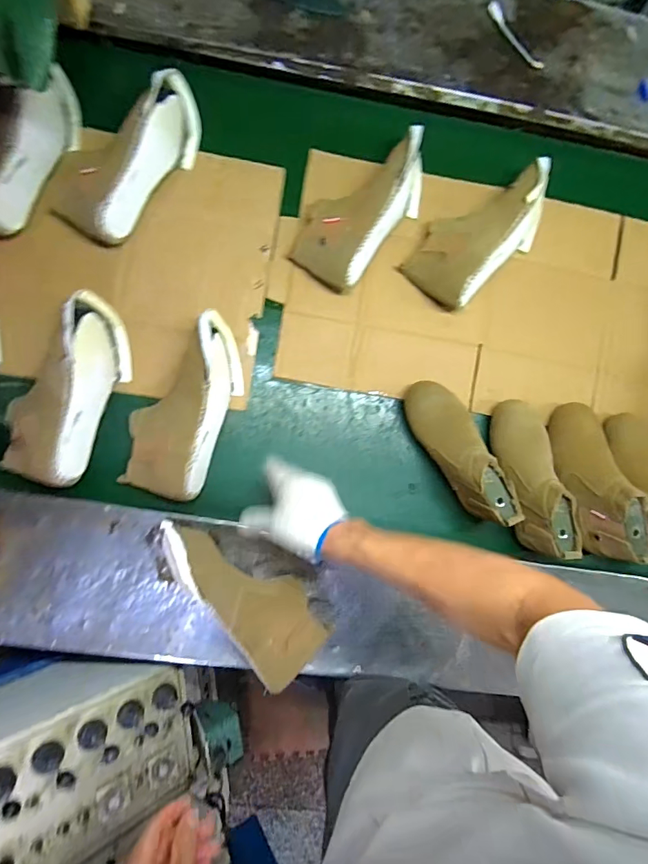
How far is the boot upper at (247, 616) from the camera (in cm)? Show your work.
Endpoints: (165, 520), (295, 678)
Actual size ≈ 30.5 cm
Apparent size = sqrt((295 - 165)^2 + (678 - 520)^2) = 205 px
Focal length ≈ 440 px
Depth = focal length * actual size / apparent size = 440 * 30.5 / 205 = 65.5 cm
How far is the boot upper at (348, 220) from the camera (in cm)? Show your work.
Endpoints: (423, 126), (299, 267)
Actual size ≈ 31.6 cm
Apparent size = sqrt((423 - 299)^2 + (267 - 126)^2) = 188 px
Depth = focal length * actual size / apparent size = 440 * 31.6 / 188 = 74.0 cm
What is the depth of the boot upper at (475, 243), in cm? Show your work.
Endpoints: (411, 282), (551, 160)
Actual size ≈ 31.7 cm
Apparent size = sqrt((551 - 411)^2 + (282 - 160)^2) = 186 px
Depth = focal length * actual size / apparent size = 440 * 31.7 / 186 = 75.0 cm
